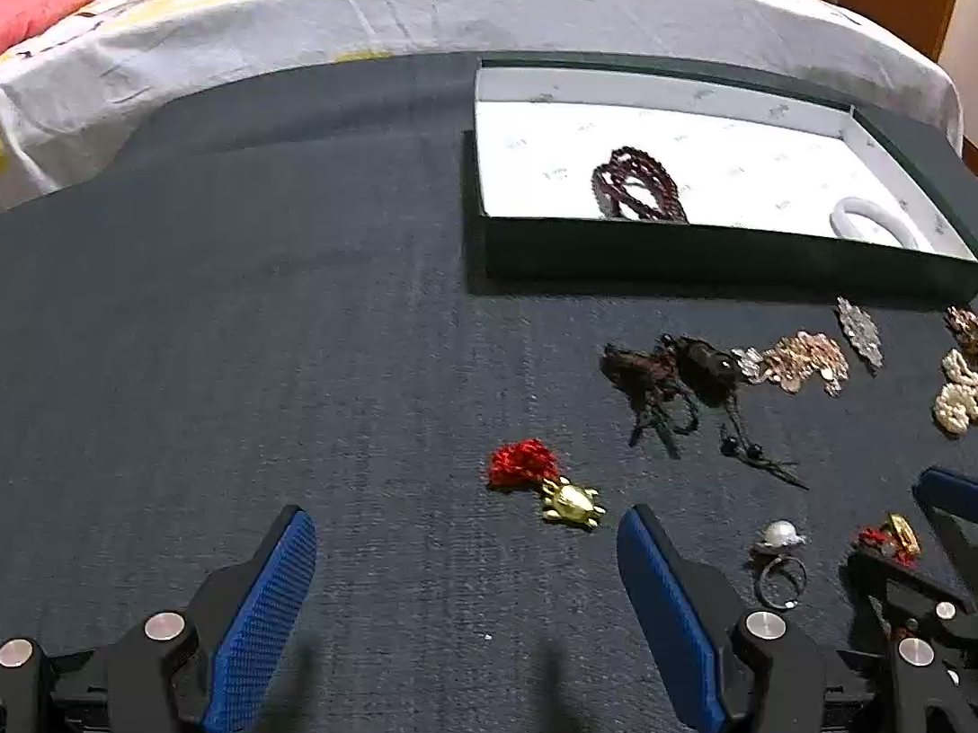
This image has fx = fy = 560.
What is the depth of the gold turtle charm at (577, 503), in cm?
19.0
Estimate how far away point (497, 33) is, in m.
0.493
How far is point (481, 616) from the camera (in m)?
0.159
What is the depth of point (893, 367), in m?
0.217
